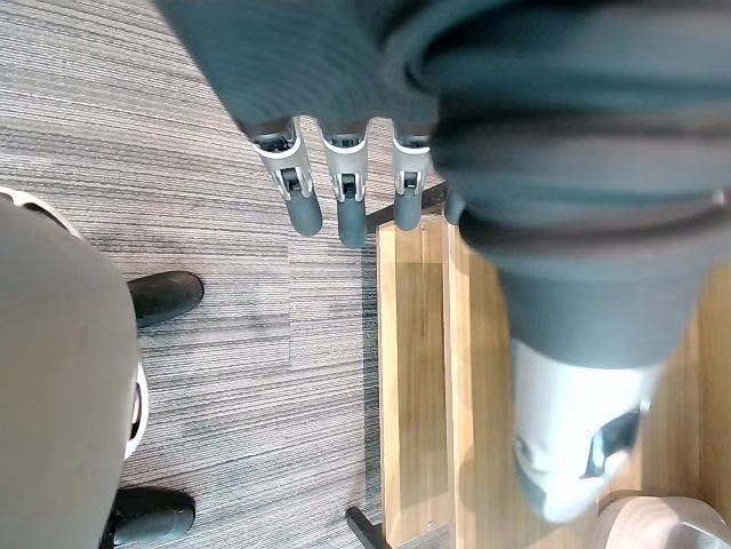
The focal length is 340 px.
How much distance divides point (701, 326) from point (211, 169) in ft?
2.083

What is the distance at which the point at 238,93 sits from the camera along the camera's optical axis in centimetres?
7.8

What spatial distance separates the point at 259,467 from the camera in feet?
1.811

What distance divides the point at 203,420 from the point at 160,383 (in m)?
0.083

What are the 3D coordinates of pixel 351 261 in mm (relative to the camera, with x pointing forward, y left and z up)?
(635, 47, 40)

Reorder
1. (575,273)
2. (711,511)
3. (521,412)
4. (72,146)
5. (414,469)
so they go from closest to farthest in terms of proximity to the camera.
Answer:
(575,273)
(521,412)
(711,511)
(72,146)
(414,469)

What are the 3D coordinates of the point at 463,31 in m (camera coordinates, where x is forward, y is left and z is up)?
(0.049, -0.012, 0.036)

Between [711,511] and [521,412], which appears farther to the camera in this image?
[711,511]

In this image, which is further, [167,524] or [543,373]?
[167,524]

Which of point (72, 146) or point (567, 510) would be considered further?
point (72, 146)

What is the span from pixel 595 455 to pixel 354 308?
1.870 feet

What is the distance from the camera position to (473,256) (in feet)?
1.319

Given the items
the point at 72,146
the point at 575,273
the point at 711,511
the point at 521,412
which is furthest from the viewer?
the point at 72,146

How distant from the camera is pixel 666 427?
0.297 meters

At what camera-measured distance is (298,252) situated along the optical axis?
0.584m

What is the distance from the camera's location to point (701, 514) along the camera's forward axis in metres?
0.271

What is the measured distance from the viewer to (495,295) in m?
0.408

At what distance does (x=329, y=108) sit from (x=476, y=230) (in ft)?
0.152

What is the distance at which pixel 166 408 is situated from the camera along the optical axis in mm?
489

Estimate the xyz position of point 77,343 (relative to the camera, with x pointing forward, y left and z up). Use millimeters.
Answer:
(167, 146, -30)

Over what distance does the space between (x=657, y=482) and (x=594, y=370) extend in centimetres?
33.2

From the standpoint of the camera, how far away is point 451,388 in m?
0.405

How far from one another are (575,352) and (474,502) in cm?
42.3
